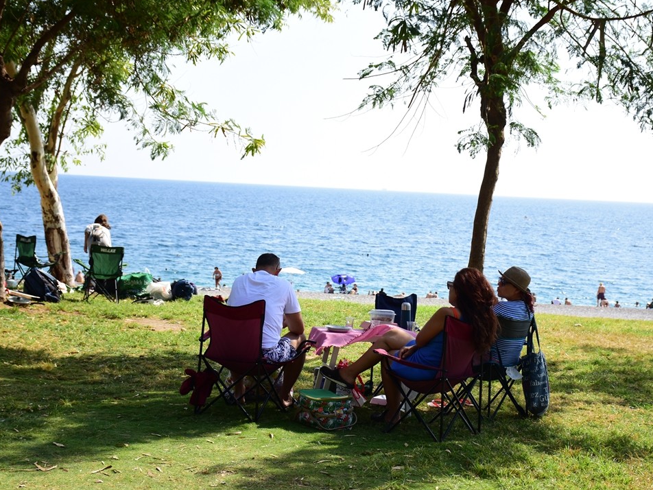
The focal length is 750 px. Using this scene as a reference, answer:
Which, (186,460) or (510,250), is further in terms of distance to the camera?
(510,250)

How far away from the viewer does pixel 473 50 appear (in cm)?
831

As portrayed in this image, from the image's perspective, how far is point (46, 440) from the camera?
15.4 ft

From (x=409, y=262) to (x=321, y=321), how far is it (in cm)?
4306

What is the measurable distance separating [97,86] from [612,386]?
32.0ft

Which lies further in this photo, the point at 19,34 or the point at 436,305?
the point at 436,305

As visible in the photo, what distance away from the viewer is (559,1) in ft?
27.1

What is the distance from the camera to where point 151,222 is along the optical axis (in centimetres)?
7700

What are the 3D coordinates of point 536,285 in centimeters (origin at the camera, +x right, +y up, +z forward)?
(1267, -243, 4517)

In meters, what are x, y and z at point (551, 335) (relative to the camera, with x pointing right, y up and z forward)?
(3.13, -1.27, 10.40)

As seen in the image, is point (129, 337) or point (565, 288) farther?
point (565, 288)

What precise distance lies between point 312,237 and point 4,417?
6681 centimetres

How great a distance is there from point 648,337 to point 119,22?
27.7 feet

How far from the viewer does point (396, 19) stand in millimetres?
8054

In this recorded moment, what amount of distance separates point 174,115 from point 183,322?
165 inches

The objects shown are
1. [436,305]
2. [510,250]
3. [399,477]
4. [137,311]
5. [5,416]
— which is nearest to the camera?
[399,477]

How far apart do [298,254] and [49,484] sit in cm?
5227

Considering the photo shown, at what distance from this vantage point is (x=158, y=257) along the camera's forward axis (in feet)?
160

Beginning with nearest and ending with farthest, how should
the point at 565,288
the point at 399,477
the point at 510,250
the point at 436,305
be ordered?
the point at 399,477, the point at 436,305, the point at 565,288, the point at 510,250

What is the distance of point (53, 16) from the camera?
10720 millimetres

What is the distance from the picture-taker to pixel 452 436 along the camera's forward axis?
17.5 feet

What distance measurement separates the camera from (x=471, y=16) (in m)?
8.22

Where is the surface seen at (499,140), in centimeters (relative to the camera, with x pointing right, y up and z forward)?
(196, 119, 848)
